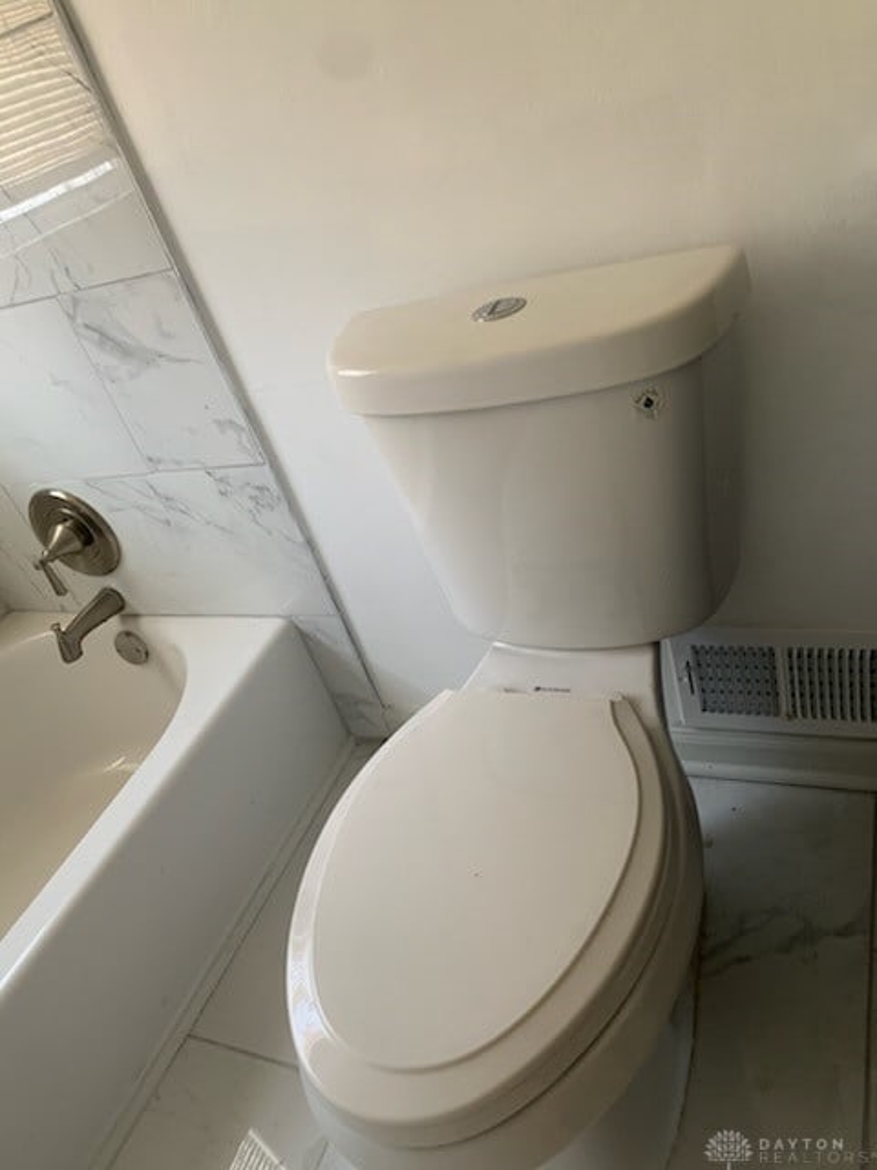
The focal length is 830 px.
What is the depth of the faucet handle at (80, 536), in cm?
137.6
